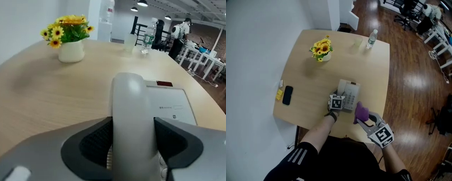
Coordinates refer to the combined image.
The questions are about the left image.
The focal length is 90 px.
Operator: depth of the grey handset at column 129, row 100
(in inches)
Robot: I'd say 4.0 in.
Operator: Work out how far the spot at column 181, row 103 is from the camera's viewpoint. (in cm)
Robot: Maybe 13.3 cm.
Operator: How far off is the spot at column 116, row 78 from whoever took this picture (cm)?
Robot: I'd estimate 12.9 cm.
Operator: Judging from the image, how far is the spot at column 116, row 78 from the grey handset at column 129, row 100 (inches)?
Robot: Straight line: 1.7 in.
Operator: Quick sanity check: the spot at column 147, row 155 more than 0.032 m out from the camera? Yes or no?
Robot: yes
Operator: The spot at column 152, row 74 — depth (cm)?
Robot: The depth is 31.2 cm.
